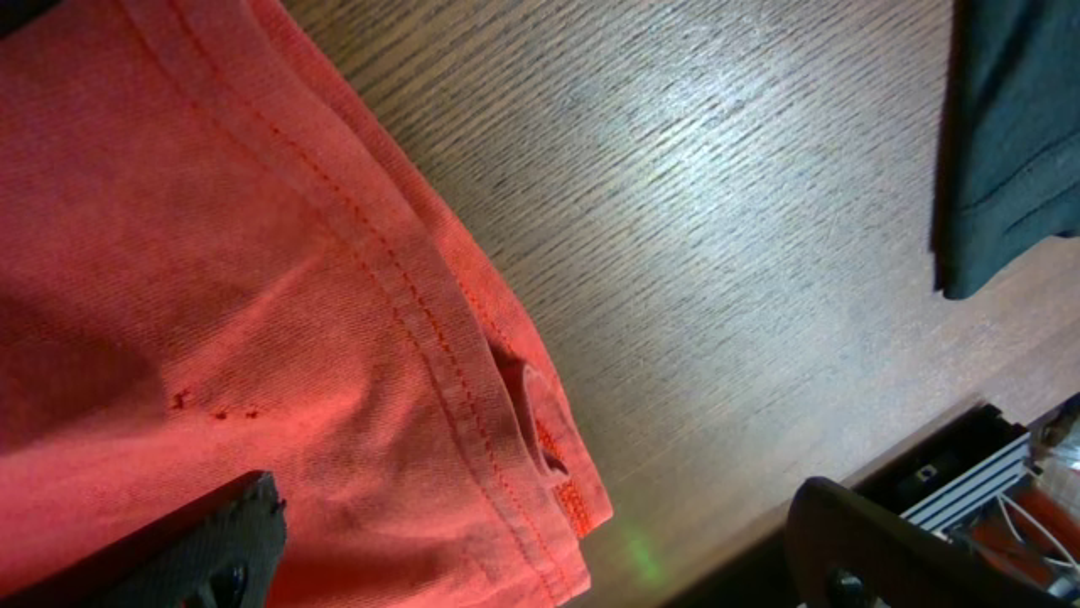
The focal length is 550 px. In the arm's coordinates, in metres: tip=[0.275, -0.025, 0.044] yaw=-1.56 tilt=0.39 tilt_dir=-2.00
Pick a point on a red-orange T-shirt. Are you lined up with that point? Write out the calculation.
Red-orange T-shirt: pixel (264, 320)
Where the gripper would land: (484, 386)
Error right in the image ≈ -0.040 m
Error up in the image ≈ 0.021 m
Image right, in the arm's axes = (cos(yaw), sin(yaw)) = (cos(-1.56), sin(-1.56)) = (0.011, -1.000)
Image up, in the arm's axes = (-sin(yaw), cos(yaw)) = (1.000, 0.011)
Move = error right * image right + error up * image up = -0.040 * (0.011, -1.000) + 0.021 * (1.000, 0.011) = (0.021, 0.040) m
Goal = tip + move = (0.275, -0.025) + (0.021, 0.040) = (0.296, 0.015) m
Length of the move = sqrt(0.021^2 + 0.040^2) = 0.045 m
Lined up (within 0.02 m)? 0.045 >= 0.02, so no
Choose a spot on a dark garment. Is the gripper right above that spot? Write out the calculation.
Dark garment: pixel (1009, 137)
Where the gripper would land: (484, 386)
Error right in the image ≈ 0.165 m
Error up in the image ≈ 0.033 m
Image right, in the arm's axes = (cos(yaw), sin(yaw)) = (cos(-1.56), sin(-1.56)) = (0.011, -1.000)
Image up, in the arm's axes = (-sin(yaw), cos(yaw)) = (1.000, 0.011)
Move = error right * image right + error up * image up = 0.165 * (0.011, -1.000) + 0.033 * (1.000, 0.011) = (0.035, -0.165) m
Goal = tip + move = (0.275, -0.025) + (0.035, -0.165) = (0.310, -0.190) m
Length of the move = sqrt(0.035^2 + (-0.165)^2) = 0.169 m
Lined up (within 0.02 m)? 0.169 >= 0.02, so no
